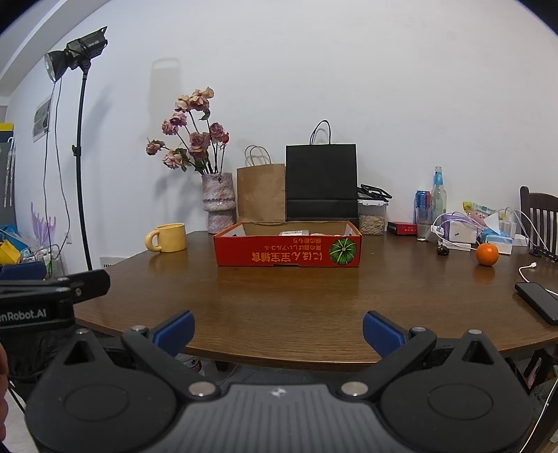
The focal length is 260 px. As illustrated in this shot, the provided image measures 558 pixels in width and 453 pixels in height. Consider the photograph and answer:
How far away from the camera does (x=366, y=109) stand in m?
0.866

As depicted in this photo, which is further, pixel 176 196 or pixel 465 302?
pixel 176 196

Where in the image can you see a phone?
(539,301)

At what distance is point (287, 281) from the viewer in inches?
19.26

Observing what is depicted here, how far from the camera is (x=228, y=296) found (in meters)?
0.434

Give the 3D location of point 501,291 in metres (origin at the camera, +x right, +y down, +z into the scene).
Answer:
(0.427, 0.077, 0.360)

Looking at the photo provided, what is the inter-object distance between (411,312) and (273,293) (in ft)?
0.749

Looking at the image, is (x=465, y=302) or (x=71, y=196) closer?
(x=465, y=302)

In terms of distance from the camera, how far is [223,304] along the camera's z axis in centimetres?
40.4

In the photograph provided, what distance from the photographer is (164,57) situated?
959 millimetres

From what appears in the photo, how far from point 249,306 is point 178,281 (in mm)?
202

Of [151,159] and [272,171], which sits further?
[151,159]

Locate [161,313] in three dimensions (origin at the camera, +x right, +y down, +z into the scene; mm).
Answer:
(-188, 98, 374)

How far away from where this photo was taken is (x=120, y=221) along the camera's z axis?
123.7cm

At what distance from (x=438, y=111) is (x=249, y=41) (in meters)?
0.866

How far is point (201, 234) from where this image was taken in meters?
0.993

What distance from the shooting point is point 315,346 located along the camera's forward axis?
0.287 meters

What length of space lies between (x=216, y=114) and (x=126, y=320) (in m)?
0.955
